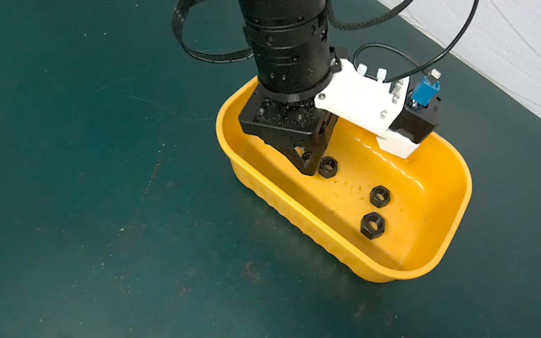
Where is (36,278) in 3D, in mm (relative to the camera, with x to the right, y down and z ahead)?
(-202, 92, 290)

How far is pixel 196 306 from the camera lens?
0.281 meters

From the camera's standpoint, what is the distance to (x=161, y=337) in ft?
0.871

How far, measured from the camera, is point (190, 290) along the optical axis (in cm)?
28.8

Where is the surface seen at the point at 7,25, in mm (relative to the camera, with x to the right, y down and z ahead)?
(-331, -165, 461)

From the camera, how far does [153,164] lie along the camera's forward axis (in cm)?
36.2

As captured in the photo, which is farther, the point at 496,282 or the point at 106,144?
the point at 106,144

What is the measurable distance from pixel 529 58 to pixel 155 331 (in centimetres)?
57.6

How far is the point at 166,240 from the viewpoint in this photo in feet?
1.030

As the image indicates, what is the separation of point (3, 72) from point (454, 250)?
0.562 m

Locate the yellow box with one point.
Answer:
(338,253)

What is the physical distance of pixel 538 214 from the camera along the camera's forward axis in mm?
350

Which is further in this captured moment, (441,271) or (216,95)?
(216,95)

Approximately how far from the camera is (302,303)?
0.284 metres

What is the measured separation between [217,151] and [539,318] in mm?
400

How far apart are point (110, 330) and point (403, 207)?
12.46 inches

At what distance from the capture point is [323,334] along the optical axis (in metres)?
0.269

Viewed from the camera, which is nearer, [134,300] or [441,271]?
[134,300]
